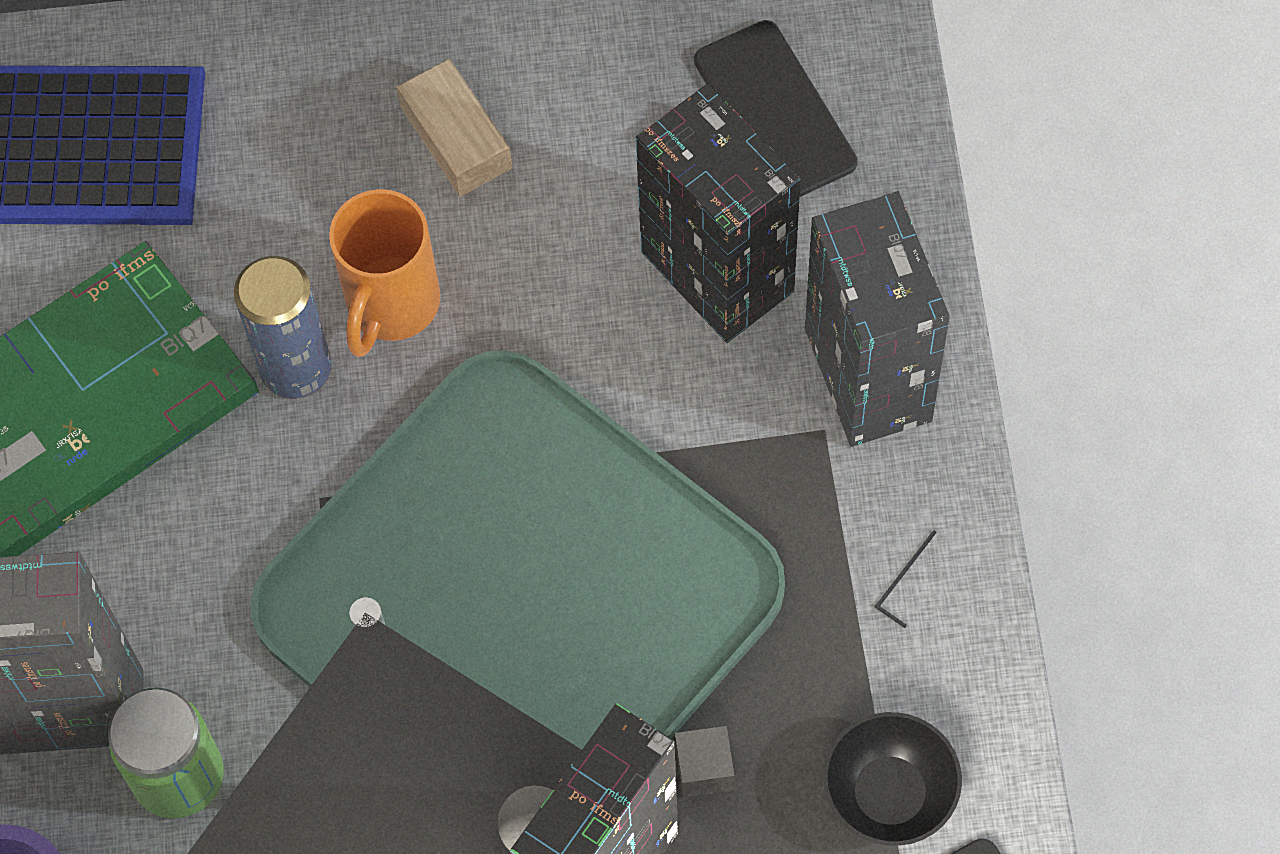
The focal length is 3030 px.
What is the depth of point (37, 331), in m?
2.203
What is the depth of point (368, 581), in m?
2.141
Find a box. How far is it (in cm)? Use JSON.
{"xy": [875, 318], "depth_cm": 201.9}
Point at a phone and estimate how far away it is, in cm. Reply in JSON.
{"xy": [778, 102], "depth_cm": 228.1}
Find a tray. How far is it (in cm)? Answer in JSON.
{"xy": [530, 557], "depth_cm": 214.6}
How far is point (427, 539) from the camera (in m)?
2.153
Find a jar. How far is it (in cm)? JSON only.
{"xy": [165, 753], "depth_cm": 198.9}
